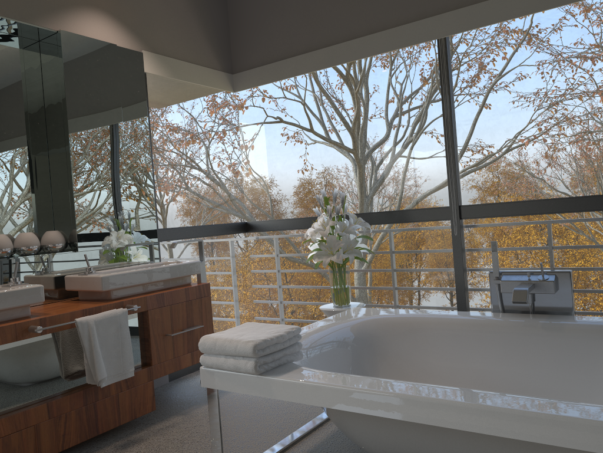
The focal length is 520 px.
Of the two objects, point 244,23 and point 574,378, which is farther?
point 244,23

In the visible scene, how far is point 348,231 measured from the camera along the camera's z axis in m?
3.35

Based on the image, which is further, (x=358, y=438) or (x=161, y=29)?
(x=161, y=29)

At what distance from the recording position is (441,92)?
3.44 m

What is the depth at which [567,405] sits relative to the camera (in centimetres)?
146

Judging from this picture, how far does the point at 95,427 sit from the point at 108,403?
13 cm

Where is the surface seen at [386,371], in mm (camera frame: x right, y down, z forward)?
(447, 790, 2745)

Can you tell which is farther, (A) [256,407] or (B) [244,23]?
(B) [244,23]

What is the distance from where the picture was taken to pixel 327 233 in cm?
326

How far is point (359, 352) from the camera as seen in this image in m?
2.75

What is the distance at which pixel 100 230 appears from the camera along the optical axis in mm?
3261

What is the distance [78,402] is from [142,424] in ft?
1.49

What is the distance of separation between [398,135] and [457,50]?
41.8 inches

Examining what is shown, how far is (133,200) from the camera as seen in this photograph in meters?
3.50

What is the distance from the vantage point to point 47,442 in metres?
2.45

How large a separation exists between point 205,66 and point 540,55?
313 centimetres

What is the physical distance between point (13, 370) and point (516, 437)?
2135 mm

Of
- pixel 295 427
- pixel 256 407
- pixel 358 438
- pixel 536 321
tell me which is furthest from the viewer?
pixel 256 407

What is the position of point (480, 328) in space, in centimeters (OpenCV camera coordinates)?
(90, 54, 263)

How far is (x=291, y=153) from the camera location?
6715 mm

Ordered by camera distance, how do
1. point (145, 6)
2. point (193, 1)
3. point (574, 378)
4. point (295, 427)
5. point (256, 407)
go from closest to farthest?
point (574, 378) < point (295, 427) < point (256, 407) < point (145, 6) < point (193, 1)

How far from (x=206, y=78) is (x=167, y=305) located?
194 centimetres

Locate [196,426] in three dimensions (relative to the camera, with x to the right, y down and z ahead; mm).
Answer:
(-566, 1111, 2827)
